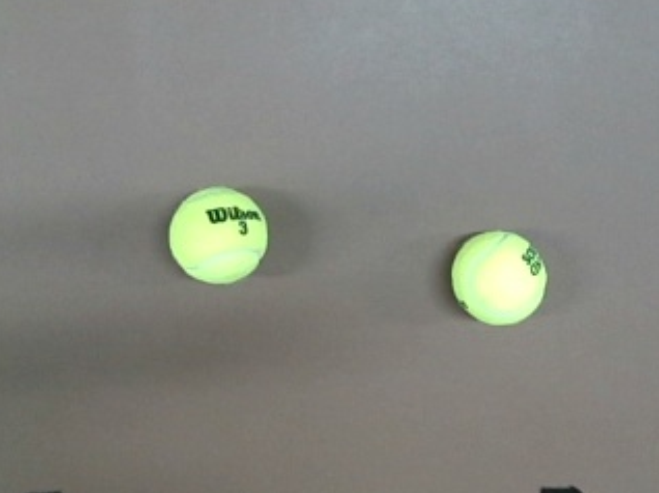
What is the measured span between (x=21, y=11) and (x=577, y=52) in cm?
40.4

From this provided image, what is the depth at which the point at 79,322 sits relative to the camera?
24.32 inches

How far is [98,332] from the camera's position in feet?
2.03

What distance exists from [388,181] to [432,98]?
0.227 ft

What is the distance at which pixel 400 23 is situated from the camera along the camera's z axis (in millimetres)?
576

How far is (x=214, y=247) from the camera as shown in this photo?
543 mm

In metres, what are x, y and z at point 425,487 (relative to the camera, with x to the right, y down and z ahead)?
(0.077, 0.192, 0.643)

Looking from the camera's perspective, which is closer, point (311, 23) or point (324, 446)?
point (311, 23)

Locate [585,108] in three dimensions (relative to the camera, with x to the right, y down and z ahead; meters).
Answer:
(0.191, -0.103, 0.587)

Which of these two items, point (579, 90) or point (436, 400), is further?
point (436, 400)

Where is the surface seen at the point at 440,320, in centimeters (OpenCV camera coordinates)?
(8.5, 5.6, 61.8)

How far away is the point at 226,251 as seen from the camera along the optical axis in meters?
0.55

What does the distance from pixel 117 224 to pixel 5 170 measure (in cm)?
9.0

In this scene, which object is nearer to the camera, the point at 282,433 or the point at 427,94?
the point at 427,94

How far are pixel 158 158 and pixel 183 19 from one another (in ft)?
0.34

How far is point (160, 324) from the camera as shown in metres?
0.62

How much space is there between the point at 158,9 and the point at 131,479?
1.186ft

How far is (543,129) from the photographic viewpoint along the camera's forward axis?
590mm

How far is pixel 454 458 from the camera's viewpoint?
2.096 ft

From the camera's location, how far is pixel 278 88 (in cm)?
58.5

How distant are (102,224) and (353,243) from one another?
7.39 inches
